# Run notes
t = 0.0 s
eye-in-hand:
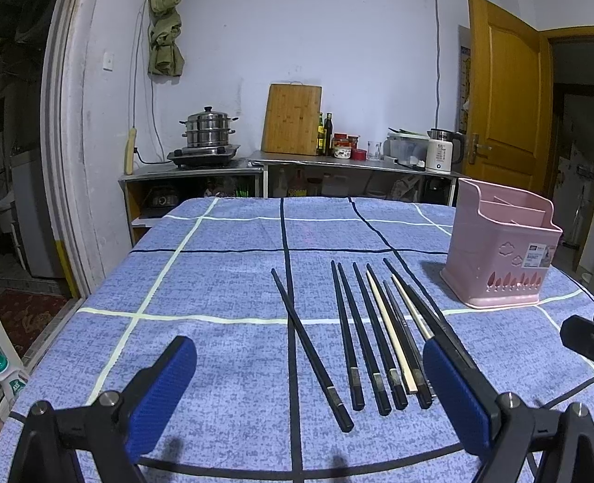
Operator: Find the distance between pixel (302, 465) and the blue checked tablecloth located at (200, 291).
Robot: Approx. 22.2 centimetres
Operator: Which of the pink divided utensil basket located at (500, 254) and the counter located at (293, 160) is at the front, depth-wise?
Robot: The pink divided utensil basket
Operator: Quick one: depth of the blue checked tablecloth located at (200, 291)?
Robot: Approx. 31.1 centimetres
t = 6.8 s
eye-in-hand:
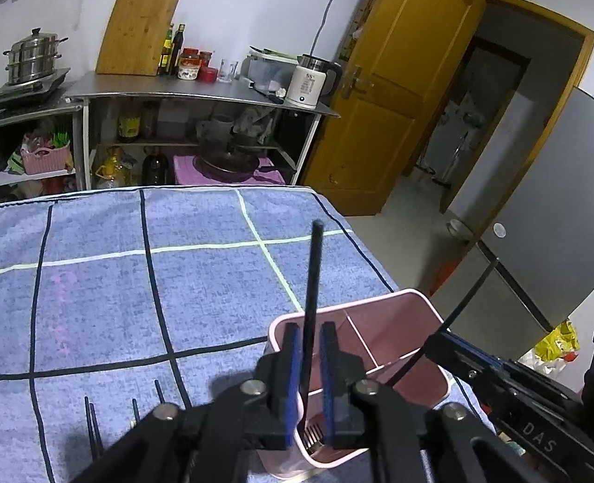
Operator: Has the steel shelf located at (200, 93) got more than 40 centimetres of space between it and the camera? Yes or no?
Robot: Yes
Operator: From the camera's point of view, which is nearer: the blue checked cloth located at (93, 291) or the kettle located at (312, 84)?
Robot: The blue checked cloth
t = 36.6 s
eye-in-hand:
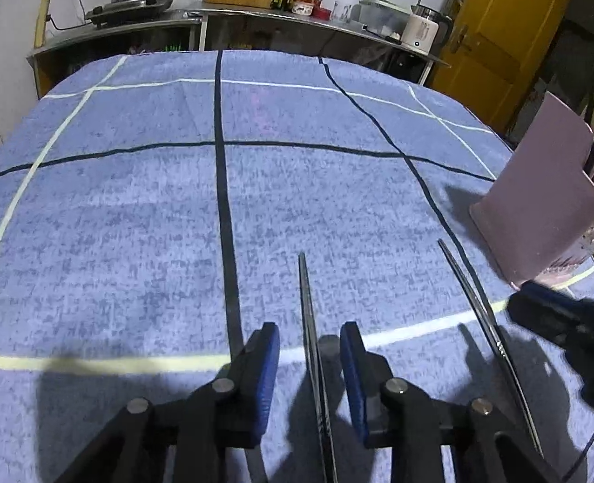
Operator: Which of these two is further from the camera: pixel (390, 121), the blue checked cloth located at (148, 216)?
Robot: Pixel (390, 121)
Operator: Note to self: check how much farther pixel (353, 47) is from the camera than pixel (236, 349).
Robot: Approx. 111.8 centimetres
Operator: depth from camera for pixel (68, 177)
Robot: Approx. 15.4 centimetres
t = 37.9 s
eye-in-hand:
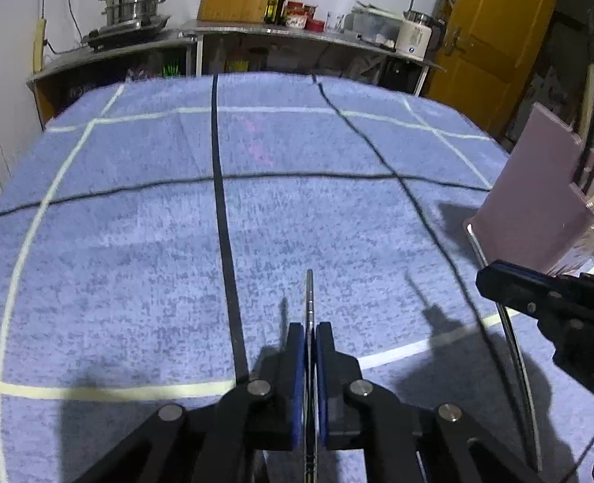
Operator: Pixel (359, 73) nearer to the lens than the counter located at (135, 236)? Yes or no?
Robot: No
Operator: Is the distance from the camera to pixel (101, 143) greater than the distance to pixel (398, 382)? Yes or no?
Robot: Yes
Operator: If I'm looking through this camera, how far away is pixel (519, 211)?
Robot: Approx. 17.6 centimetres
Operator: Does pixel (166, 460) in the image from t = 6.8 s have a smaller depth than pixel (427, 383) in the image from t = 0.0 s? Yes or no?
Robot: Yes
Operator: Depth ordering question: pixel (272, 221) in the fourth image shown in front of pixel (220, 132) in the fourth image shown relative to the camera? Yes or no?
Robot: Yes
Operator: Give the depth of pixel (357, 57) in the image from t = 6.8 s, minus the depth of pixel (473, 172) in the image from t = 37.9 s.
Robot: 84.0 centimetres
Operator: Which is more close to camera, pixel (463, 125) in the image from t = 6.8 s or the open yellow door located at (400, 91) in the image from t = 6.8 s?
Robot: The open yellow door located at (400, 91) in the image from t = 6.8 s
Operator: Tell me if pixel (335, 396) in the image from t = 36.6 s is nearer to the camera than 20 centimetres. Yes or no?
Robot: Yes
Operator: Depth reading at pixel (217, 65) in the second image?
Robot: Approx. 123.6 centimetres
